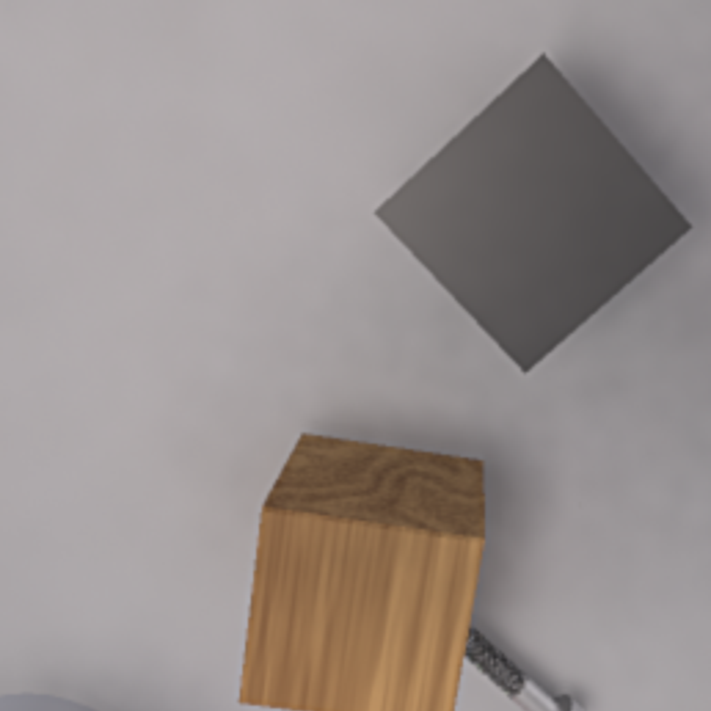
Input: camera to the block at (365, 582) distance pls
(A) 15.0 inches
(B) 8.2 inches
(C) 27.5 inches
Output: (B) 8.2 inches
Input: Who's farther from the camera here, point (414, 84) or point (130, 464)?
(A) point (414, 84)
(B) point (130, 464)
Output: (B) point (130, 464)
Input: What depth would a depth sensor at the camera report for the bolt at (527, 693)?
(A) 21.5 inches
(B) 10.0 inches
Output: (B) 10.0 inches
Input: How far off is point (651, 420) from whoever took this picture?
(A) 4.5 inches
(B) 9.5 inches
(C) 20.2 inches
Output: (B) 9.5 inches
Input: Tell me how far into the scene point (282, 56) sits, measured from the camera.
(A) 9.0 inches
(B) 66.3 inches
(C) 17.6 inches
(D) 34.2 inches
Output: (A) 9.0 inches
